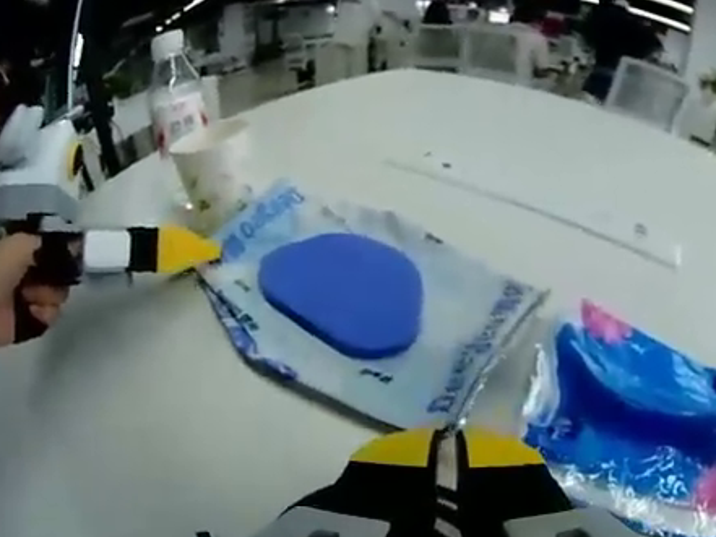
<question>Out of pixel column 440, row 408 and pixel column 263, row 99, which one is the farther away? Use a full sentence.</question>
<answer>Of the pair pixel column 440, row 408 and pixel column 263, row 99, the one farther out is pixel column 263, row 99.</answer>
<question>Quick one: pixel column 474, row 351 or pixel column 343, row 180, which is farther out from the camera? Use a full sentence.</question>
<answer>Between pixel column 343, row 180 and pixel column 474, row 351, the greater distance from the camera belongs to pixel column 343, row 180.</answer>
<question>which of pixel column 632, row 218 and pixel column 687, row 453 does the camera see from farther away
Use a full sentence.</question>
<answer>Of pixel column 632, row 218 and pixel column 687, row 453, the one sitting further away is pixel column 632, row 218.</answer>
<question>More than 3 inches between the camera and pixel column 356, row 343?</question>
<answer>yes</answer>
